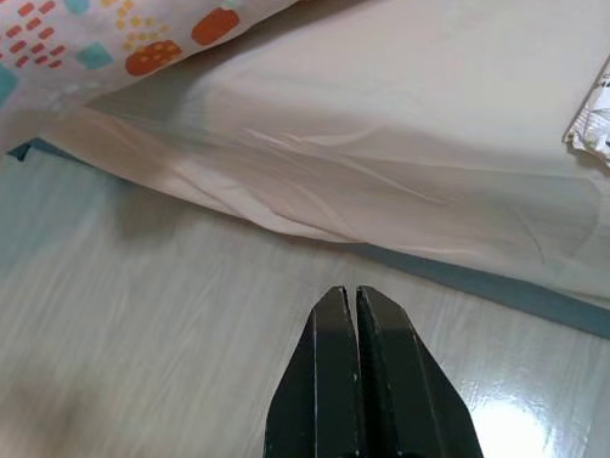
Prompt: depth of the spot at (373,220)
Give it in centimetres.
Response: I'd estimate 42.1cm.

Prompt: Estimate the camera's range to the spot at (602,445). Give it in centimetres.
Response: I'd say 57.3cm.

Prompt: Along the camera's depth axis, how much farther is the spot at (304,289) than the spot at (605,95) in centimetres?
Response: 46.6cm behind.

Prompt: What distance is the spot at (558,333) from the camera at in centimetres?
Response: The spot at (558,333) sits about 63.0cm away.

